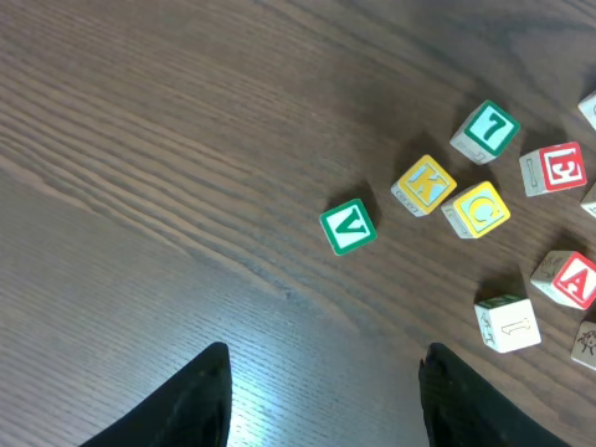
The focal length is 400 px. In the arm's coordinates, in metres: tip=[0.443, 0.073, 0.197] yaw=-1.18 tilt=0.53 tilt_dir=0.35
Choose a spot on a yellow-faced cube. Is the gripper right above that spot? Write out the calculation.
Yellow-faced cube: pixel (424, 186)
Where the gripper would land: (314, 291)
Offset right in the picture ≈ 0.072 m
Offset up in the picture ≈ 0.073 m
Picture right, in the arm's axes = (cos(yaw), sin(yaw)) = (cos(-1.18), sin(-1.18)) = (0.381, -0.925)
Picture up, in the arm's axes = (-sin(yaw), cos(yaw)) = (0.925, 0.381)
Move = offset right · picture right + offset up · picture up = 0.072 · (0.381, -0.925) + 0.073 · (0.925, 0.381) = (0.095, -0.039) m
Goal = tip + move = (0.443, 0.073) + (0.095, -0.039) = (0.538, 0.034) m
Length of the move = √(0.095² + (-0.039)²) = 0.103 m
Lined up (within 0.02 m)? 0.103 ≥ 0.02, so no
